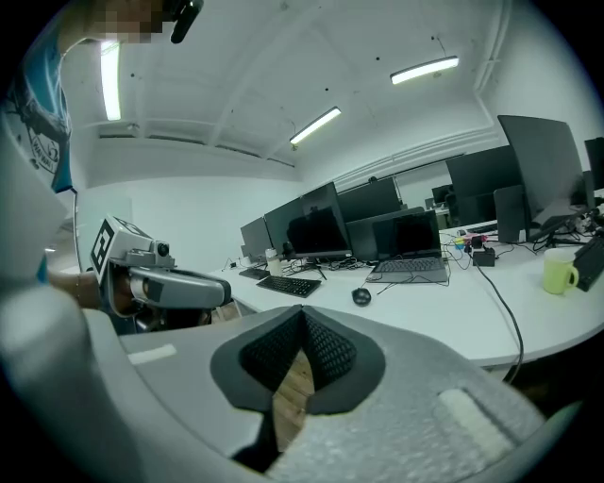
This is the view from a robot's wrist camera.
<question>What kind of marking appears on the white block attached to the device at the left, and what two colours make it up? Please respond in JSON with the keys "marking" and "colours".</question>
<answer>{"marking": "square fiducial-style marker", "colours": ["black", "white"]}</answer>
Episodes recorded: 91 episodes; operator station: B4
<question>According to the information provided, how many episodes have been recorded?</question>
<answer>91 episodes</answer>
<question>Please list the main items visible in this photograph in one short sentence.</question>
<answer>The photograph shows several monitors, a laptop, keyboards, a mouse, a green mug, cables, ceiling lights and gripper devices.</answer>
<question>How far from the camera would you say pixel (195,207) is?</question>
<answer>I'd estimate 2.12 m.</answer>
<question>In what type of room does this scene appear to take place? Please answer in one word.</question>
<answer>Office</answer>
